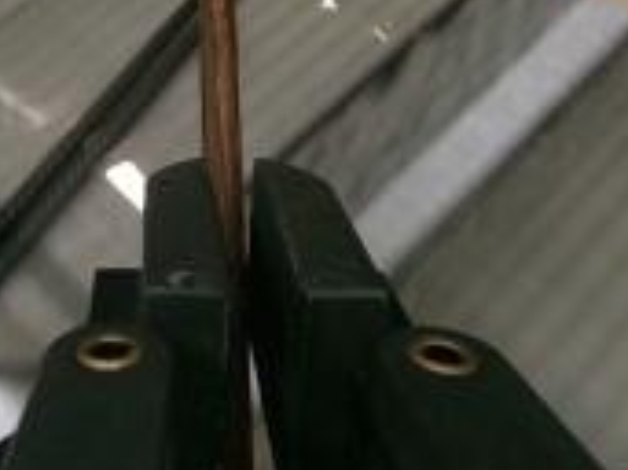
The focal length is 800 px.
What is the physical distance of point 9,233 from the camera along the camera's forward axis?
0.240 meters

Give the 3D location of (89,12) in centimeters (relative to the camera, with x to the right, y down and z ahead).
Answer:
(-8.4, -8.4, 28.7)

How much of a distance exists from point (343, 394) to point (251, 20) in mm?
233

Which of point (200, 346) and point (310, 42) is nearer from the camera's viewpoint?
point (200, 346)

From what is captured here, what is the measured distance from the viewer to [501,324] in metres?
0.241

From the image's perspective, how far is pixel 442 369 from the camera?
0.234 feet

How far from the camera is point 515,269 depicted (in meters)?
0.249

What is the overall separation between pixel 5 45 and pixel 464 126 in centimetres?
16.5

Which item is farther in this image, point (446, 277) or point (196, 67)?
point (196, 67)

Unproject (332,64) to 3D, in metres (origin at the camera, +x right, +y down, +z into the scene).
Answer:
(0.006, -0.060, 0.282)

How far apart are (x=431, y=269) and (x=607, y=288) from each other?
4.8 cm

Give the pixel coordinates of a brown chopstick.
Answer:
(214, 1)

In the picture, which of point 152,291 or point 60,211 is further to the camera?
point 60,211

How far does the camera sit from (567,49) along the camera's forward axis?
11.46 inches

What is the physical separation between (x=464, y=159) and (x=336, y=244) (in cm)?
19.2

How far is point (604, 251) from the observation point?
0.254 metres

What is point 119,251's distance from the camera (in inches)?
9.57

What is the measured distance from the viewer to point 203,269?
0.077 m
